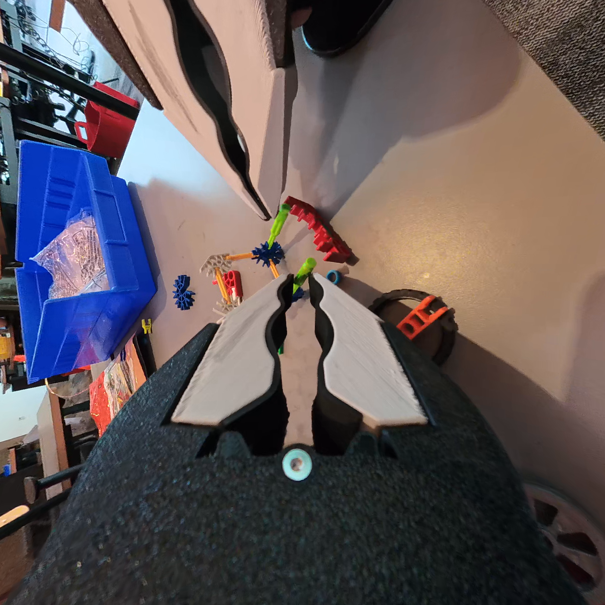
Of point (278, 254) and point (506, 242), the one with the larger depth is point (278, 254).
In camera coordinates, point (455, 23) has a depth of 11 cm.
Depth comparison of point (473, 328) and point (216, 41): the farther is point (473, 328).
